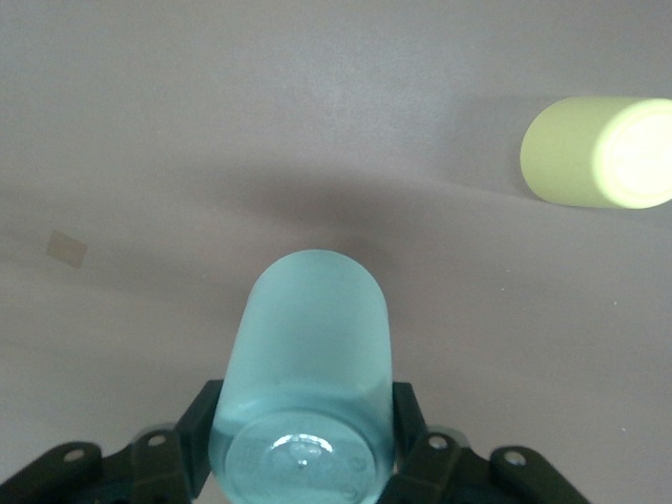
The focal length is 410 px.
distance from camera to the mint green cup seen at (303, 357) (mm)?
roughly 128 millimeters
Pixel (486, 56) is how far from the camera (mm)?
roughly 275 millimeters
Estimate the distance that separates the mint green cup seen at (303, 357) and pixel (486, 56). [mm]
roughly 249 millimeters
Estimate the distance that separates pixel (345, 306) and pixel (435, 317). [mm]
roughly 187 millimeters
